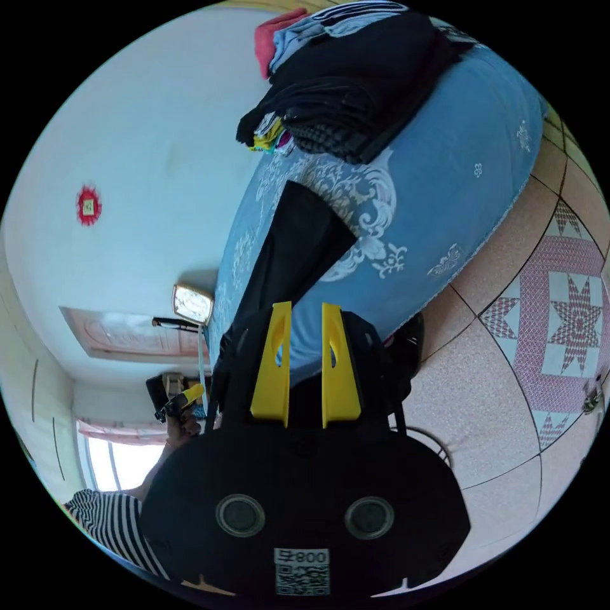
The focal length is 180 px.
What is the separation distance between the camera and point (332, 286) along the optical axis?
315 millimetres

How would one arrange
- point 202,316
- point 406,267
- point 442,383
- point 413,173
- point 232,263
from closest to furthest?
1. point 413,173
2. point 406,267
3. point 442,383
4. point 232,263
5. point 202,316

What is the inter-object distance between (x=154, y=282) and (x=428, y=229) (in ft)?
5.632

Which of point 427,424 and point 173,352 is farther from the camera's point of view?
point 173,352

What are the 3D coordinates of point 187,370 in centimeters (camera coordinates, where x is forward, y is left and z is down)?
(235.4, 190.0, 94.3)

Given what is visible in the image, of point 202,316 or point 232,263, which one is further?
point 202,316

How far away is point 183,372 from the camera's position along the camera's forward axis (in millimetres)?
2360

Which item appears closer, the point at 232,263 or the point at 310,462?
the point at 310,462

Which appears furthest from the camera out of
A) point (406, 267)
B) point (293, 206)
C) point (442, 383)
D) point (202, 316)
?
point (202, 316)

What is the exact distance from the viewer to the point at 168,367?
7.006 feet

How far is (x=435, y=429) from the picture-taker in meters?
0.593

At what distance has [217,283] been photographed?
1254 millimetres

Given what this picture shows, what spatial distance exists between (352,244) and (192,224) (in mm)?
1200

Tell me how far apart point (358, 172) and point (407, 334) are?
722 millimetres

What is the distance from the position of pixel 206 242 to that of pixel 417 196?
1.326 metres

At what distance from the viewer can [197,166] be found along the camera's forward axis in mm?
708

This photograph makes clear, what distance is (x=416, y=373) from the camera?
0.715 m

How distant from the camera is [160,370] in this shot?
2.101m

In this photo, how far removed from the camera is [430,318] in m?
0.699

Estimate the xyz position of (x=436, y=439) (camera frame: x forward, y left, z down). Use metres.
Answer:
(0.573, -0.604, 0.606)

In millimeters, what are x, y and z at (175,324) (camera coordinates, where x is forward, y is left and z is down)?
(1542, 1373, 146)

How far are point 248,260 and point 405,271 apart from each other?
1.882ft
